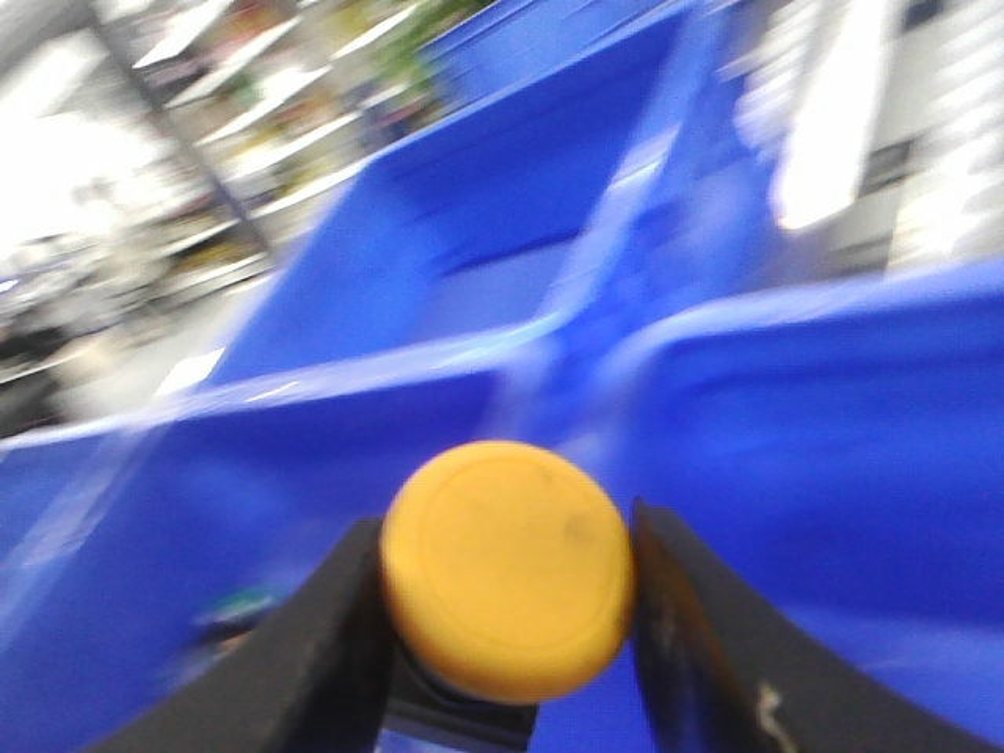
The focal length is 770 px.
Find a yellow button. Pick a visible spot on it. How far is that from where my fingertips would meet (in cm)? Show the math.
Where the fingertips would meet: pixel (517, 570), depth ≈ 11.7 cm
Yellow button: pixel (507, 548), depth ≈ 10.9 cm
Ahead = object depth - fingertip depth = 10.9 - 11.7 = -0.8 cm
Right of the fingertips ≈ -0.2 cm
Down from the fingertips ≈ -0.5 cm
Straight-line distance = √(ahead² + right² + down²) = √((-0.8)² + (-0.2)² + (-0.5)²) = 1.0 cm
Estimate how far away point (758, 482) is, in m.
0.38
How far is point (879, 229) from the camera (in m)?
0.54
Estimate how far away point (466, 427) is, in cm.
48.3
